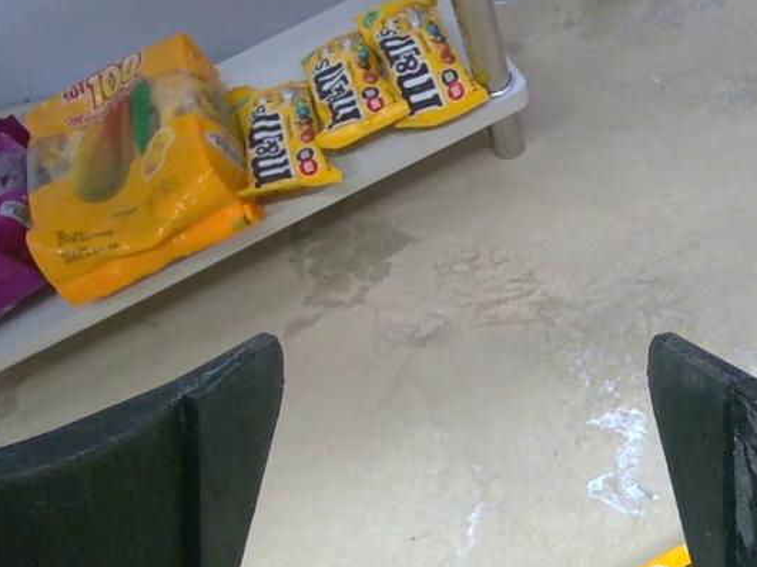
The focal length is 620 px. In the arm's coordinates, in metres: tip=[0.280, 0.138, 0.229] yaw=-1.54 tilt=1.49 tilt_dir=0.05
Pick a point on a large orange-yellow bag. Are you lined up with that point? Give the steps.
Large orange-yellow bag: pixel (134, 151)
Where the gripper would land if lowered vertically: (571, 538)
Error right in the image ≈ -0.249 m
Error up in the image ≈ 0.226 m
Image right, in the arm's axes = (cos(yaw), sin(yaw)) = (cos(-1.54), sin(-1.54)) = (0.031, -1.000)
Image up, in the arm's axes = (-sin(yaw), cos(yaw)) = (1.000, 0.031)
Move = error right × image right + error up × image up = -0.249 × (0.031, -1.000) + 0.226 × (1.000, 0.031) = (0.218, 0.256) m
Target = tip + move = (0.280, 0.138) + (0.218, 0.256) = (0.498, 0.394) m
Length of the move = √(0.218² + 0.256²) = 0.336 m
Lined up (within 0.02 m)? 0.336 ≥ 0.02, so no
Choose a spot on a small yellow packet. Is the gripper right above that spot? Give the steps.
Small yellow packet: pixel (441, 89)
Where the gripper would land if lowered vertically: (571, 538)
Error right in the image ≈ -0.053 m
Error up in the image ≈ 0.271 m
Image right, in the arm's axes = (cos(yaw), sin(yaw)) = (cos(-1.54), sin(-1.54)) = (0.031, -1.000)
Image up, in the arm's axes = (-sin(yaw), cos(yaw)) = (1.000, 0.031)
Move = error right × image right + error up × image up = -0.053 × (0.031, -1.000) + 0.271 × (1.000, 0.031) = (0.269, 0.061) m
Target = tip + move = (0.280, 0.138) + (0.269, 0.061) = (0.549, 0.199) m
Length of the move = √(0.269² + 0.061²) = 0.276 m
Lined up (within 0.02 m)? 0.276 ≥ 0.02, so no
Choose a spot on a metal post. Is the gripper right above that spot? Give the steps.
Metal post: pixel (483, 59)
Where the gripper would land if lowered vertically: (571, 538)
Error right in the image ≈ -0.020 m
Error up in the image ≈ 0.275 m
Image right, in the arm's axes = (cos(yaw), sin(yaw)) = (cos(-1.54), sin(-1.54)) = (0.031, -1.000)
Image up, in the arm's axes = (-sin(yaw), cos(yaw)) = (1.000, 0.031)
Move = error right × image right + error up × image up = -0.020 × (0.031, -1.000) + 0.275 × (1.000, 0.031) = (0.274, 0.029) m
Target = tip + move = (0.280, 0.138) + (0.274, 0.029) = (0.554, 0.167) m
Length of the move = √(0.274² + 0.029²) = 0.276 m
Lined up (within 0.02 m)? 0.276 ≥ 0.02, so no
